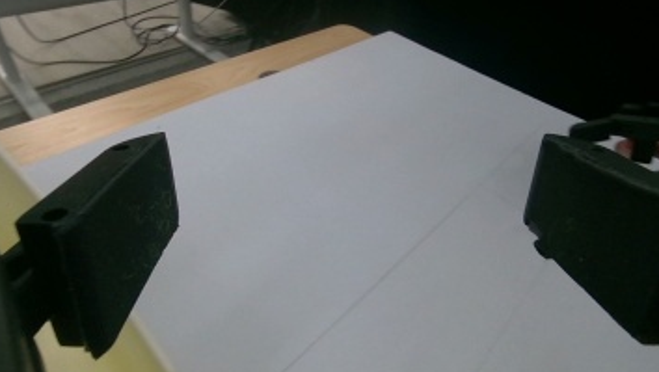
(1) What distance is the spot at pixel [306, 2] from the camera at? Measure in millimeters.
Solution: 1801 mm
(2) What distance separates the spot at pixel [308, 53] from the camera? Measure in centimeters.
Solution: 66.0 cm
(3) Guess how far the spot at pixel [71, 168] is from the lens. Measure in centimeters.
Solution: 36.3 cm
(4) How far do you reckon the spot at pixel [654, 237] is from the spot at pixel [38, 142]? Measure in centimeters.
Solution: 50.6 cm
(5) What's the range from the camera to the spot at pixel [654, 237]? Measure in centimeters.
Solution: 6.5 cm
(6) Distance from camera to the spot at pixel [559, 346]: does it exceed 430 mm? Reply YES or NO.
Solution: NO
